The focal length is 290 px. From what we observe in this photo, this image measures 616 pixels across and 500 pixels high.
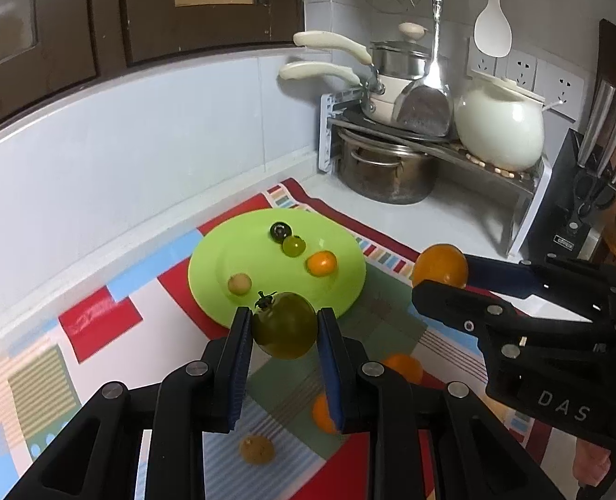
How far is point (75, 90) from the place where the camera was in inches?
8.83

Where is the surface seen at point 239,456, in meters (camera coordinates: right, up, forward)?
(-0.055, -0.182, 0.197)

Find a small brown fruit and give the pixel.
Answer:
[256, 449]

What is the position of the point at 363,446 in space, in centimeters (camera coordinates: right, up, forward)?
(5.3, -17.5, 20.8)

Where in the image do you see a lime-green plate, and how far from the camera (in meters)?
[213,262], 0.355 meters

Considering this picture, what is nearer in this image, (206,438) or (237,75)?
(206,438)

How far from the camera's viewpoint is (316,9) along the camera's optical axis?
413 millimetres

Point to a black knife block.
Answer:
(566,206)

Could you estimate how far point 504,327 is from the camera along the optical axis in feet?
0.287

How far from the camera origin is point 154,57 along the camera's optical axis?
28.6 centimetres

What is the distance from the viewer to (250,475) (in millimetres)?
184

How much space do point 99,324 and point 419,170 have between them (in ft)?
1.747

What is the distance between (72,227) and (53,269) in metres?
0.063

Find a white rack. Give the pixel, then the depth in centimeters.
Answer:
(327, 132), 50.0 centimeters

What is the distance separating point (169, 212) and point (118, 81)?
20.0 cm

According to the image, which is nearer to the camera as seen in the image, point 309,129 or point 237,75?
point 237,75

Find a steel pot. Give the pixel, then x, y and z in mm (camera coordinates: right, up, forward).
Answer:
(389, 173), at (138, 126, 454)

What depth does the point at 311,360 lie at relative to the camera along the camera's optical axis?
27.7 centimetres

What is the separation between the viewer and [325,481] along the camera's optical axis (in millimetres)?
183

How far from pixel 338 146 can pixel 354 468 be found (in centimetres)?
53.1

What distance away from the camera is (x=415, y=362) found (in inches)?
9.36

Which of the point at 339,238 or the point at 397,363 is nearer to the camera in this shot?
the point at 397,363
